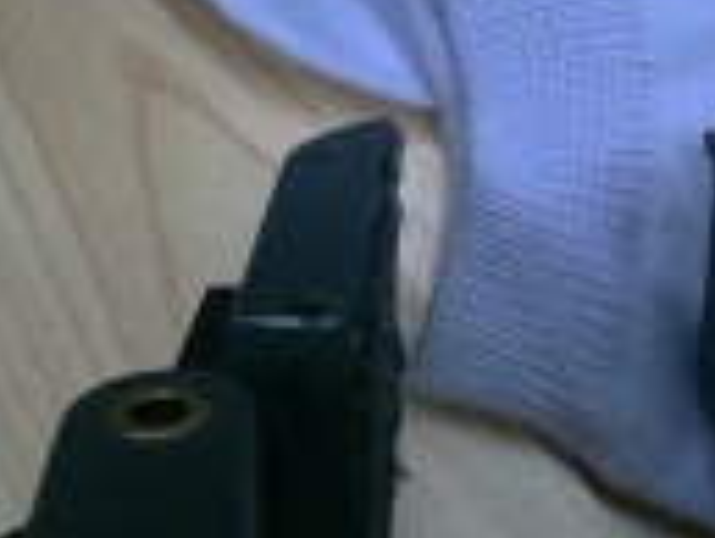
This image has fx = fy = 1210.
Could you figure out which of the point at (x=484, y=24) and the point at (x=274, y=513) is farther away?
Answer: The point at (x=484, y=24).
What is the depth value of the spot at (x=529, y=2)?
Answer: 0.103 meters.
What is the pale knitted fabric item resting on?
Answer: The pale knitted fabric item is resting on a wooden surface.
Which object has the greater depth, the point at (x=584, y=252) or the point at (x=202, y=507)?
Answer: The point at (x=584, y=252).
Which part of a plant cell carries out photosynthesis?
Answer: The chloroplast carries out photosynthesis in a plant cell.
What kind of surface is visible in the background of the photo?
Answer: A light surface with wood grain.
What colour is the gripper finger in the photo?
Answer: The gripper finger is black.
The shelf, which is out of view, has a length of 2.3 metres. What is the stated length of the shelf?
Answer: The stated length of the shelf is 2.3 metres.
